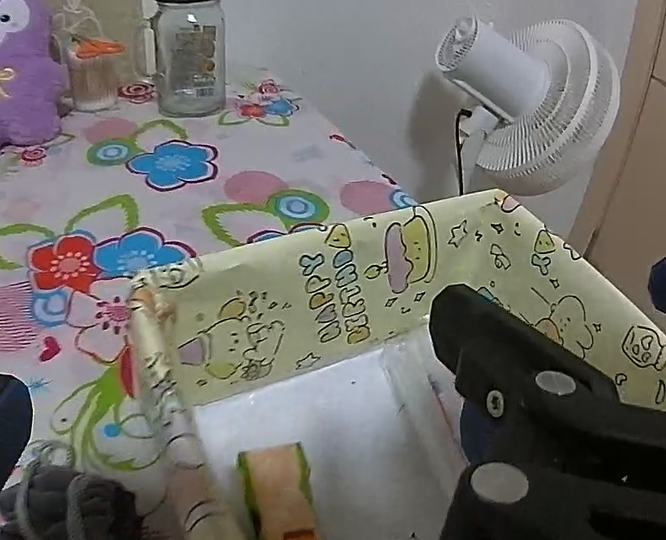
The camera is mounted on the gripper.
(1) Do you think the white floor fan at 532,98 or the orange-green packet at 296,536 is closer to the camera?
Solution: The orange-green packet
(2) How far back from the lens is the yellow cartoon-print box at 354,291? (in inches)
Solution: About 9.6 inches
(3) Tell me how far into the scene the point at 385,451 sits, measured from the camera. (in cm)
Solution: About 24.4 centimeters
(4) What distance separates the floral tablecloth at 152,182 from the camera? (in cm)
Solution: About 41.7 centimeters
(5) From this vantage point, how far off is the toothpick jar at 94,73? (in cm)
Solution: About 49.6 centimeters
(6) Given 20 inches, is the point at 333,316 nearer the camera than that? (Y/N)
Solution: Y
